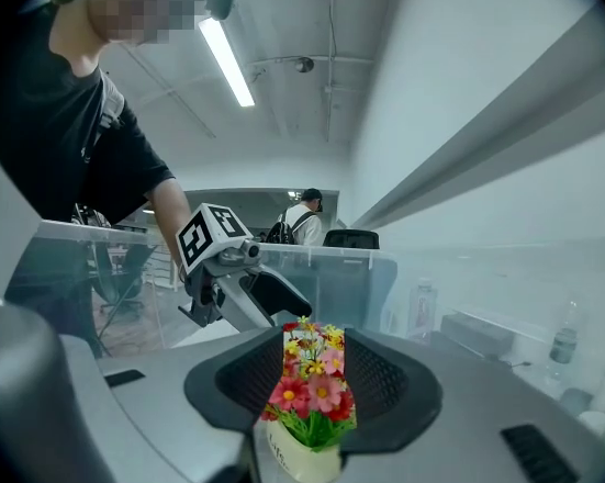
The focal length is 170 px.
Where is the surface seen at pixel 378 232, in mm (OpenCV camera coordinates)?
(827, -108, 1709)

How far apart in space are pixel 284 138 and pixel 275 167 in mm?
614

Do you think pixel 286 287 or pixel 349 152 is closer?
pixel 286 287

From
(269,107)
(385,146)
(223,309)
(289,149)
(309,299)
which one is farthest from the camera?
(289,149)

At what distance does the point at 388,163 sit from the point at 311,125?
223.0 centimetres

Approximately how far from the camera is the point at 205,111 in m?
2.386

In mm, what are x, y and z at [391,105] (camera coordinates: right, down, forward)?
(636, -1018, 941)

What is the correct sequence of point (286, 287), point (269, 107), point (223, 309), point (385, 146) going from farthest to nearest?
point (269, 107)
point (385, 146)
point (286, 287)
point (223, 309)

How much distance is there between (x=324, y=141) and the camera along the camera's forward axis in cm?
283.4

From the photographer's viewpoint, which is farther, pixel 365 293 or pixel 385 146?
pixel 385 146

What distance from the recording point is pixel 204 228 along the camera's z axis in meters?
0.184

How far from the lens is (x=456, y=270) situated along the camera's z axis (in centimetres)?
55.5

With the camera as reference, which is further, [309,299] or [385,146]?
[385,146]

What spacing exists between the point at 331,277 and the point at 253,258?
0.583ft

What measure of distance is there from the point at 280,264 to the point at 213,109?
349.4cm

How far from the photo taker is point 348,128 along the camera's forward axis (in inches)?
95.49

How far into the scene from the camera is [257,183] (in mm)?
3001

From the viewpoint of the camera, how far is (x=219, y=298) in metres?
0.166

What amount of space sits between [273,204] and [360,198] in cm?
313.9

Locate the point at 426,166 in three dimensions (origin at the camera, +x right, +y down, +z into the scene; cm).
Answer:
(60.3, -38.0, 65.8)

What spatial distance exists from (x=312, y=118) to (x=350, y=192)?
1455 millimetres

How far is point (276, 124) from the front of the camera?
280.7 cm

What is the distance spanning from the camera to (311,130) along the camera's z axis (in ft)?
9.147
